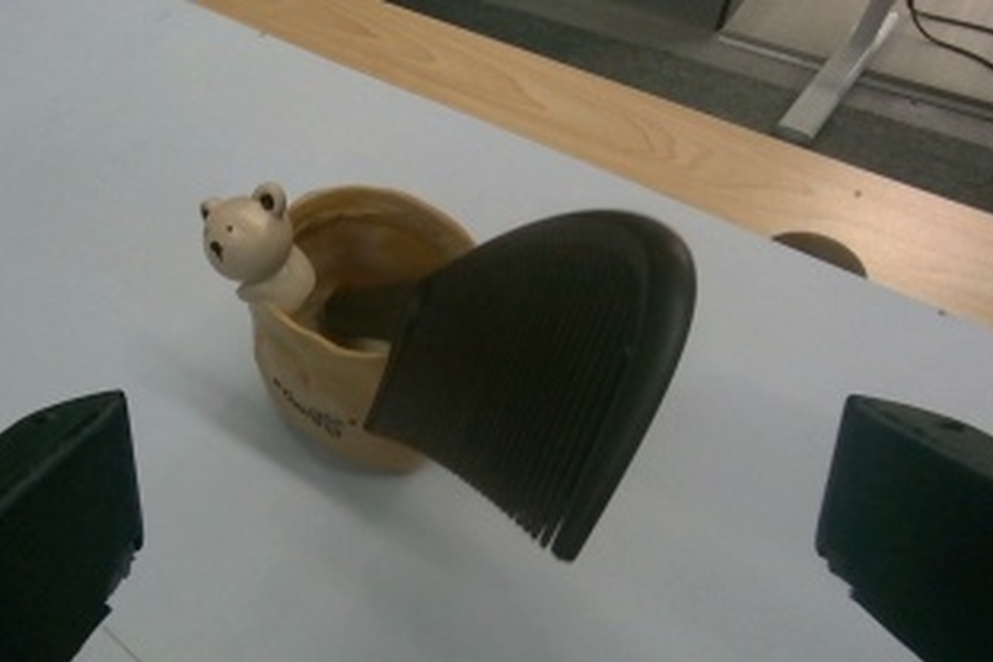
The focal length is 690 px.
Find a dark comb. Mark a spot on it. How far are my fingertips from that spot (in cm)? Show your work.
Where the fingertips would meet: at (467, 421), depth ≈ 11.2 cm
Dark comb: at (539, 335), depth ≈ 11.3 cm
Ahead = object depth − fingertip depth = 11.3 − 11.2 = 0.1 cm
Right of the fingertips ≈ 1.2 cm
Down from the fingertips ≈ -1.4 cm
Total distance = √(ahead² + right² + down²) = √(0.1² + 1.2² + (-1.4)²) = 1.8 cm
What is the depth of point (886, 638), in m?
0.223
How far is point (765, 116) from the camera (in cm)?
143.9
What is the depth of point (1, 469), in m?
0.070
